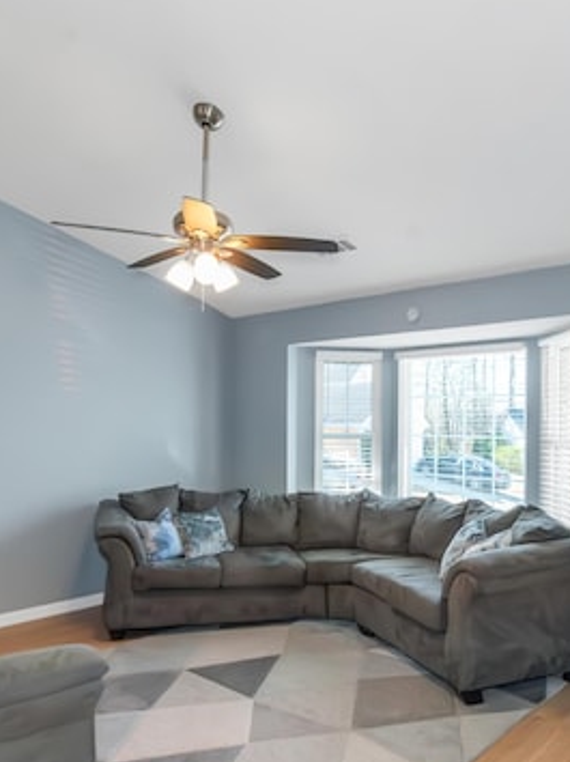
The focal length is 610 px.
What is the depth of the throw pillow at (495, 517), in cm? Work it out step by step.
Opposite edges: (466, 525), (522, 504)
True span ≈ 37.5 cm
Apparent span = √((522 - 466)² + (525 - 504)²) = 60 px
Depth = focal length × true span / apparent span = 610 × 37.5 / 60 = 381.2 cm
